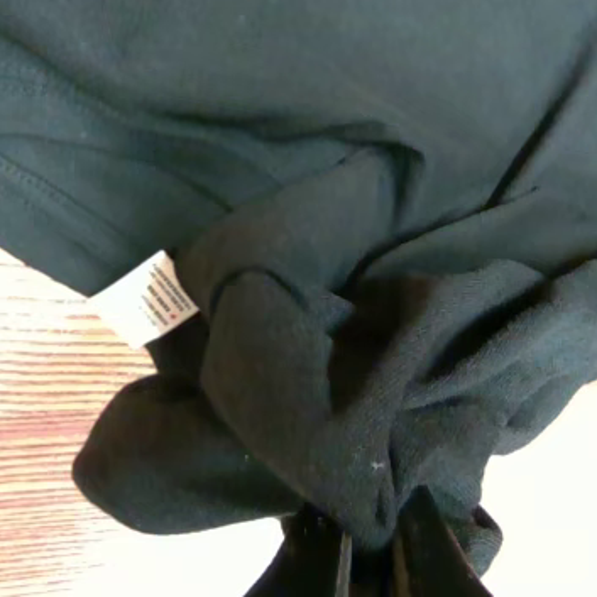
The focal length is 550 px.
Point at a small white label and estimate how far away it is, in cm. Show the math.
Location: (144, 303)
Edge pixels: (112, 326), (178, 281)
Size in the image = √((178 − 112)² + (326 − 281)²) = 80 px
Real size ≈ 3.0 cm
Distance from the camera = focal length × real size / size in the image = 550 × 3.0 / 80 = 20.6 cm
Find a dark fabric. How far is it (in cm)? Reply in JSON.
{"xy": [494, 191], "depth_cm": 22.8}
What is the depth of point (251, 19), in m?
0.184
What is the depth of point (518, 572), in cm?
27.8
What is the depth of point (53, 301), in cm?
20.5
